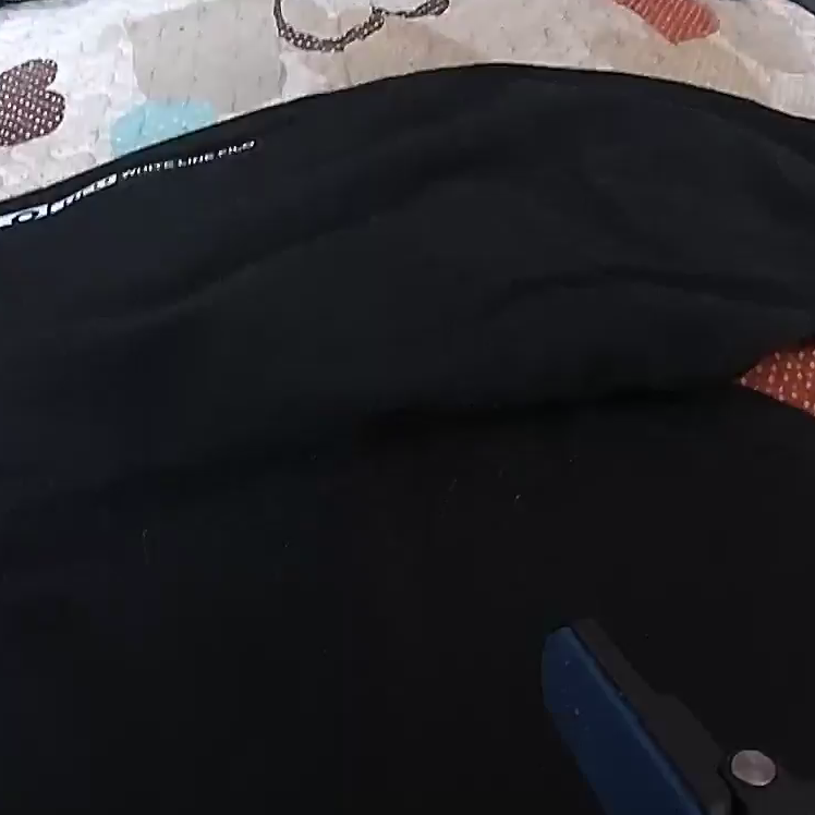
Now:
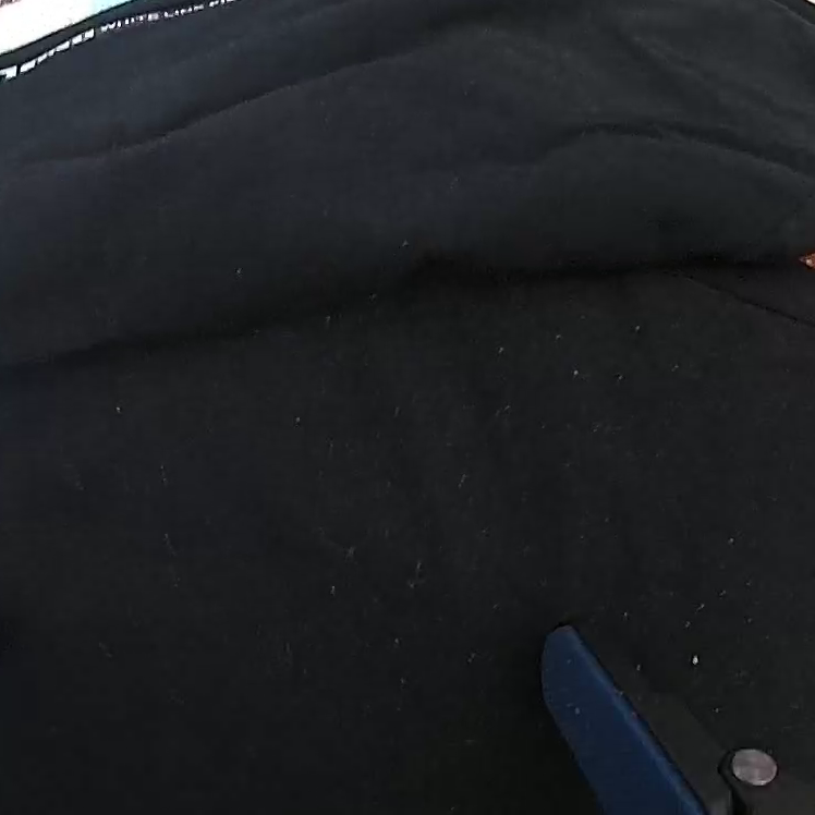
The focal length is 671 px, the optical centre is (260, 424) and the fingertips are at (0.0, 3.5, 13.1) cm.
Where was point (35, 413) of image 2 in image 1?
[74, 530]
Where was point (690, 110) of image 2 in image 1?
[643, 251]
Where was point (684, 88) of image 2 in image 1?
[640, 228]
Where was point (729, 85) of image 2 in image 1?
[681, 219]
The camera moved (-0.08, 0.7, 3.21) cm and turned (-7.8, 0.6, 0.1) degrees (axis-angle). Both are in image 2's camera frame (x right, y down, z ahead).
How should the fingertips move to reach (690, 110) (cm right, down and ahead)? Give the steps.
Same point in image 1: (643, 251)
Lens distortion: too large to triangulate
Depth: about 14.1 cm
Right of the camera: about 11.8 cm
Down from the camera: about -8.6 cm
From the fingertips = (right, down, depth) - fingertips = (11.8, -8.6, 14.1) - (0.0, 3.5, 13.1) = (11.8, -12.1, 1.0) cm
Would the fingertips close on that exact spot? no
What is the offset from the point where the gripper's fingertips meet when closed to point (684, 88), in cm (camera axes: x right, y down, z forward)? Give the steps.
Same point in image 1: (640, 228)
Lens distortion: too large to triangulate
Depth: about 14.7 cm
Right of the camera: about 12.2 cm
Down from the camera: about -9.7 cm
From the fingertips = (right, down, depth) - fingertips = (12.2, -9.7, 14.7) - (0.0, 3.5, 13.1) = (12.2, -13.2, 1.6) cm
Would the fingertips close on that exact spot? no
